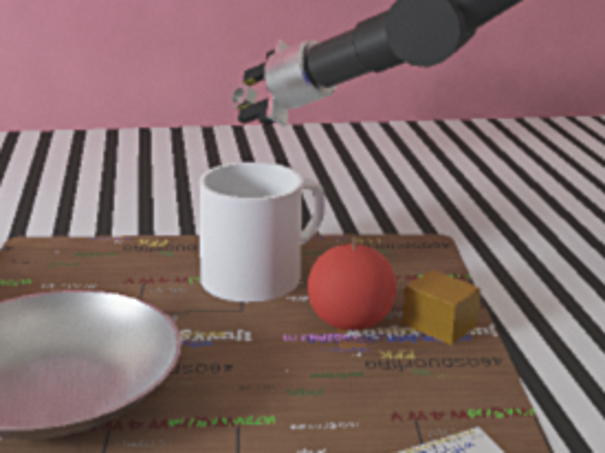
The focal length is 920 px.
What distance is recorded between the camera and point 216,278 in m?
0.744

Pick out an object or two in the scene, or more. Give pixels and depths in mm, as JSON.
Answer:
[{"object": "mug", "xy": [254, 229], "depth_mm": 717}, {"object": "block", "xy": [441, 306], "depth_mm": 681}]

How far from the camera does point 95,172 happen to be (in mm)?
994

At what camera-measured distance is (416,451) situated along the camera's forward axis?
45.8 cm

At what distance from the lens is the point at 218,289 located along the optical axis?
74.7cm

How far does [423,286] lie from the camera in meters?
0.696
